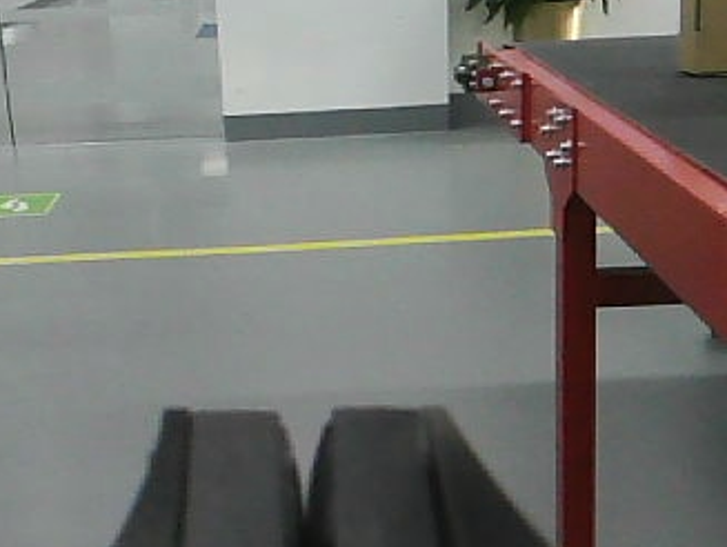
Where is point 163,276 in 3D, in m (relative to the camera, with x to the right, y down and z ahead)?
(-0.533, 0.009, 2.921)

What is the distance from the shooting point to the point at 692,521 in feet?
5.953

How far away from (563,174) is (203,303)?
1.577 m

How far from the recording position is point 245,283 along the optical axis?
9.407 feet

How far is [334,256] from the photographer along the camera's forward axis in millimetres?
3032

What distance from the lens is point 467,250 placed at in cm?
305.3

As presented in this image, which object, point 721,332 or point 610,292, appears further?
point 610,292

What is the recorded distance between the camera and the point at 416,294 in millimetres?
2745

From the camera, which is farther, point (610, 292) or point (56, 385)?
point (56, 385)

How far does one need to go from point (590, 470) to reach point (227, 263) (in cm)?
175.4

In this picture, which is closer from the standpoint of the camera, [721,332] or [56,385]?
[721,332]

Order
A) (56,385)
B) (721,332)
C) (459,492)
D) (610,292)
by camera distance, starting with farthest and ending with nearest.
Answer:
(56,385)
(610,292)
(721,332)
(459,492)

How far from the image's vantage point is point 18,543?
5.798 feet

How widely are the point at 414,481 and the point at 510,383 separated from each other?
2.194 metres

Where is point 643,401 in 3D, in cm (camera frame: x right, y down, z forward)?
(53.9, 24.4, 219.9)

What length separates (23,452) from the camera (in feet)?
6.710

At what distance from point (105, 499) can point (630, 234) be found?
115.4 cm

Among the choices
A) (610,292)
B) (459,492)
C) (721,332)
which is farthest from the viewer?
(610,292)

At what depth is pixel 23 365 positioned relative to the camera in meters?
2.409

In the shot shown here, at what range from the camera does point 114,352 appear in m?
2.460

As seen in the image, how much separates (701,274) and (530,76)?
0.670 m

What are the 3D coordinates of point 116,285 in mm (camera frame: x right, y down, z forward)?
(-648, 33, 2877)
